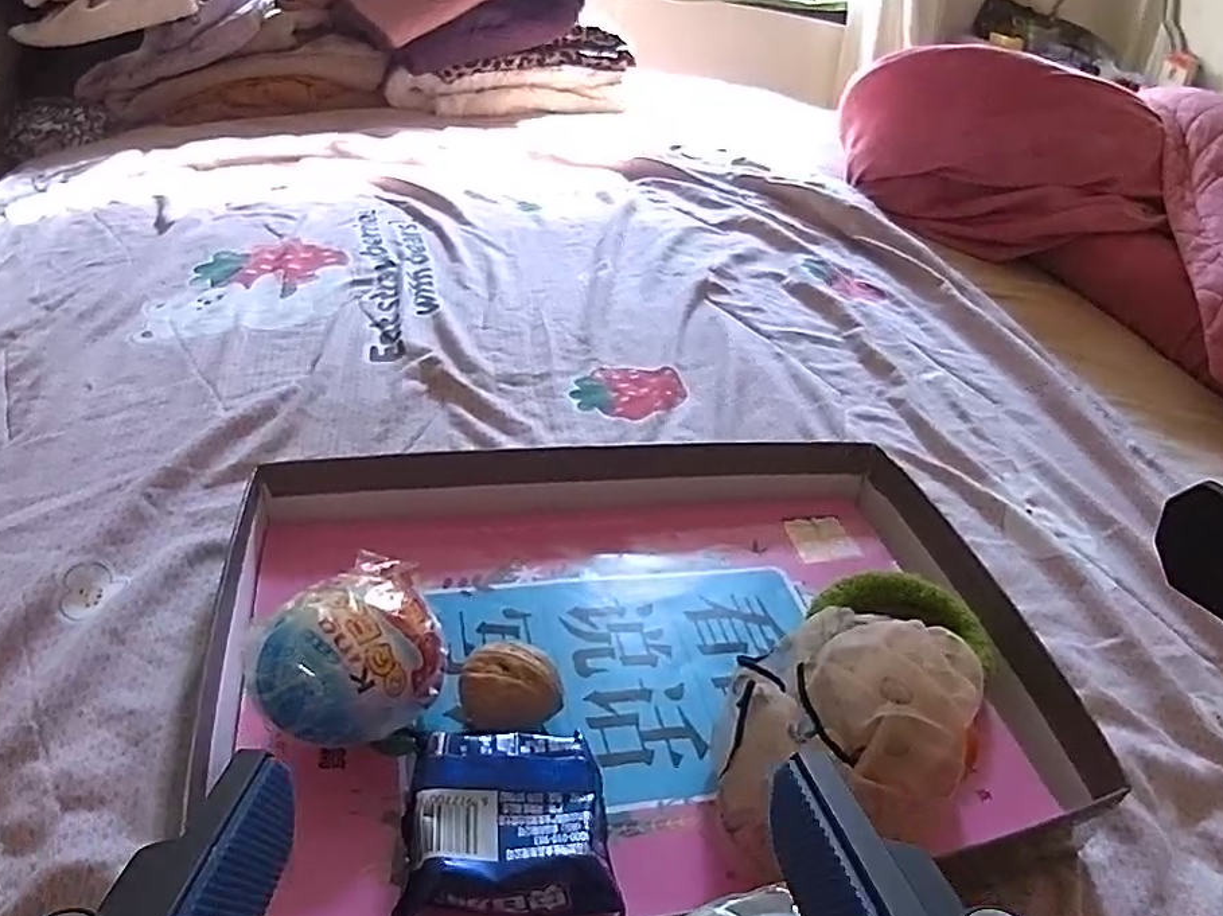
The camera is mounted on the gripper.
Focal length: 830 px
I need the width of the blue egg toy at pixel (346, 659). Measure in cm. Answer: 6.3
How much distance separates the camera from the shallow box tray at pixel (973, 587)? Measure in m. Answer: 0.326
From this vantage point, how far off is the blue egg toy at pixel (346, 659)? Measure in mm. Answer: 245
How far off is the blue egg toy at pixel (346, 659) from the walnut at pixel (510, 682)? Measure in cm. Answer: 5.5
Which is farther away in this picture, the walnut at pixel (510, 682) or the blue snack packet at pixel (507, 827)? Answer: walnut
